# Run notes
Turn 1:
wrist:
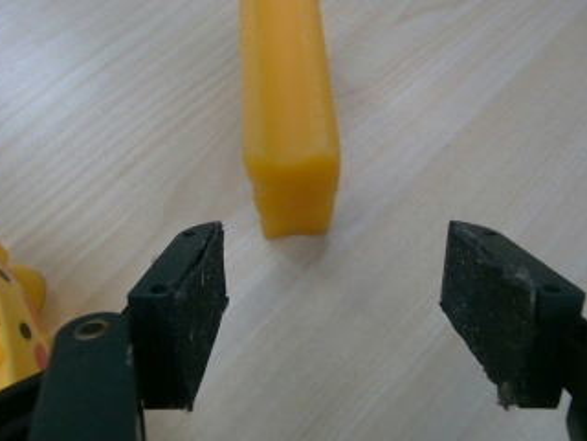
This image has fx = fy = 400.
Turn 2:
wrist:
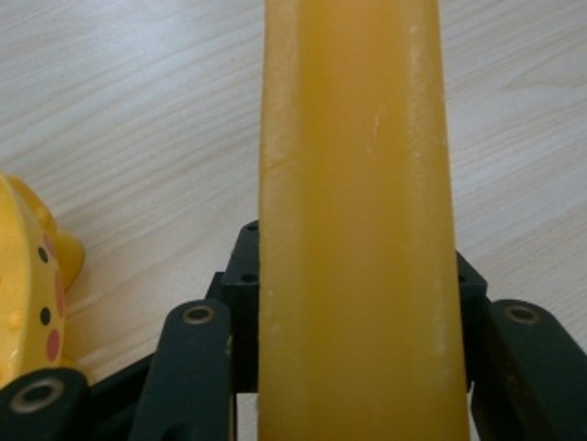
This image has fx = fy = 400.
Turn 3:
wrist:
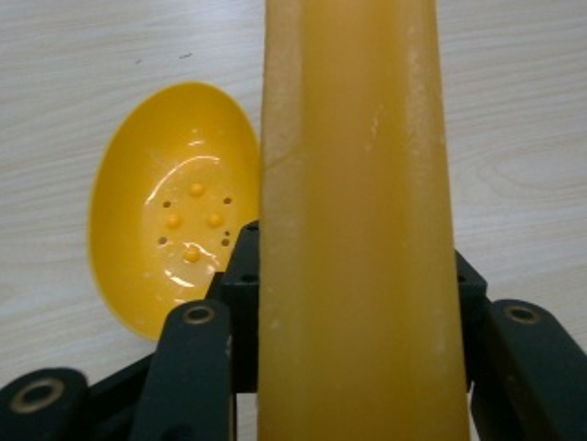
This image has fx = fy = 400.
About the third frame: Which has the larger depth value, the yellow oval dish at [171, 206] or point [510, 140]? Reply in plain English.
I think point [510, 140].

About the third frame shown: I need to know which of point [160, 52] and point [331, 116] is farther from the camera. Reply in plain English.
Point [160, 52] is further.

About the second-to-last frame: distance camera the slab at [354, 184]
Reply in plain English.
2.7 in.

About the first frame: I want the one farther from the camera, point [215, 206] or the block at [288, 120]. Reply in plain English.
Probably point [215, 206].

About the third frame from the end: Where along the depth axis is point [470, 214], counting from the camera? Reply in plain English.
7.1 in from the camera.

